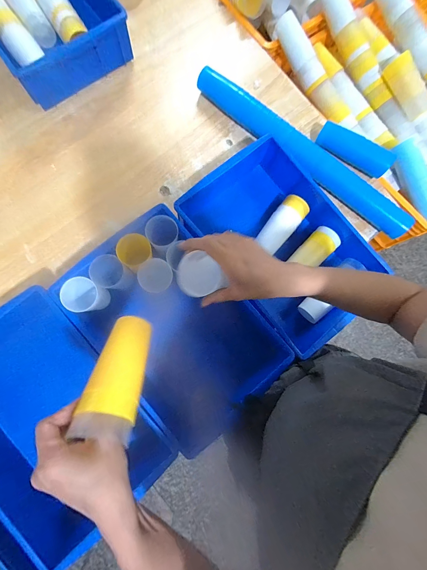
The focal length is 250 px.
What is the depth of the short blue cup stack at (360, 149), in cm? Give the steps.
Edges: (320, 131), (390, 169)
Actual size ≈ 20.8 cm
Size in pixels = √((390 - 320)² + (169 - 131)²) = 80 px
Distance = focal length × actual size / size in pixels = 250 × 20.8 / 80 = 65.0 cm
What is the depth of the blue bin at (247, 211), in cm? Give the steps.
Edges: (217, 168), (350, 322)
Actual size ≈ 46.2 cm
Size in pixels = √((350 - 217)² + (322 - 168)²) = 203 px
Distance = focal length × actual size / size in pixels = 250 × 46.2 / 203 = 56.9 cm
